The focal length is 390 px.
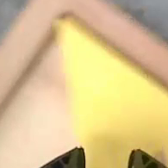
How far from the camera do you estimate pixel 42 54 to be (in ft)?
0.451

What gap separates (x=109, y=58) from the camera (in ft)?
0.433

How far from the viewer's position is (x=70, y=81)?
13.6cm

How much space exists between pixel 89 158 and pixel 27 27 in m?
0.050

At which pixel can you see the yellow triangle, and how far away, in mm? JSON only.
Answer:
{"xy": [158, 127], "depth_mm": 135}

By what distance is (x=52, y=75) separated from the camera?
139 millimetres

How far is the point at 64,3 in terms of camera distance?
0.130 meters

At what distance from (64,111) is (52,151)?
0.051 ft

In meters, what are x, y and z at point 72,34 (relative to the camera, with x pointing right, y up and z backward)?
(-0.004, 0.016, -0.131)

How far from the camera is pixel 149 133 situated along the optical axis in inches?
5.34

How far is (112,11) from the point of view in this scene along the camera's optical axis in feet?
0.431

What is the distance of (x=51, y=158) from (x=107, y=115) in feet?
0.090

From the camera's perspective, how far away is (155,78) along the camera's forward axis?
0.442 feet

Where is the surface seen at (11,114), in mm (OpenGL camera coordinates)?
(-26, -11, -142)
